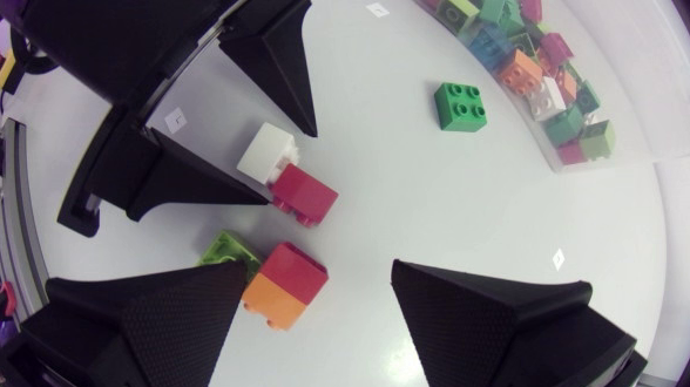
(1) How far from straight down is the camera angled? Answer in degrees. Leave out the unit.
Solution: 11
